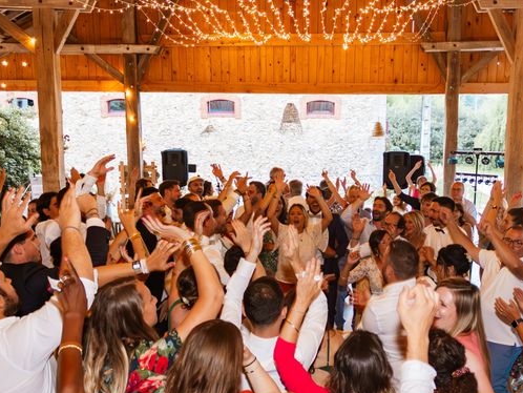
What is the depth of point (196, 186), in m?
6.934
